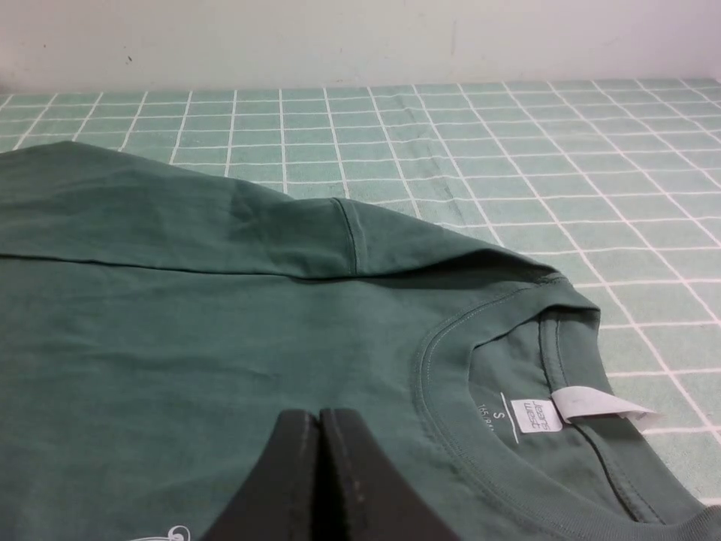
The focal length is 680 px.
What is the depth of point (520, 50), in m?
0.72
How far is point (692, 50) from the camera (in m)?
0.71
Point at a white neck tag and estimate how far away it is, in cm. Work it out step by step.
Pixel: (536, 414)
Endpoints: (515, 417), (557, 414)
Apparent span = sqrt((557 - 515)^2 + (417 - 414)^2) = 42 px
True span ≈ 2.0 cm
Depth = focal length * true span / apparent span = 680 * 2.0 / 42 = 32.4 cm
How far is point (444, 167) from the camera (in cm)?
55.5
